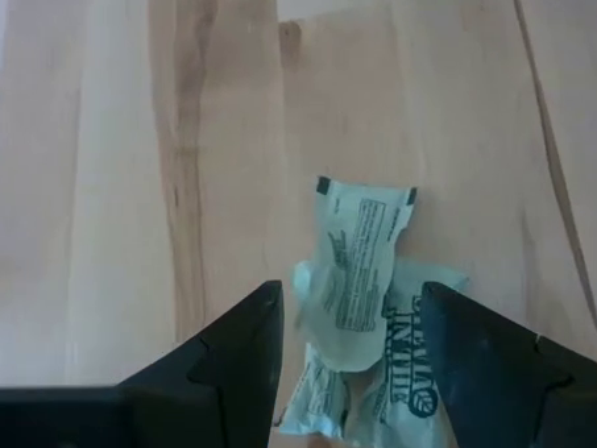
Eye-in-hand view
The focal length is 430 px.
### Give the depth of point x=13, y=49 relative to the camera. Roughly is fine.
Maybe 20cm.

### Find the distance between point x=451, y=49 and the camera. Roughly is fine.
That's 15cm.

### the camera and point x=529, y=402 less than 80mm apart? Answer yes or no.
yes

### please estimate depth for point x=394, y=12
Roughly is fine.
It's about 16cm away.

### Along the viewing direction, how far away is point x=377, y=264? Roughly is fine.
About 13cm from the camera.

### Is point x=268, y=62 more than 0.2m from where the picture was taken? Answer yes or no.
no

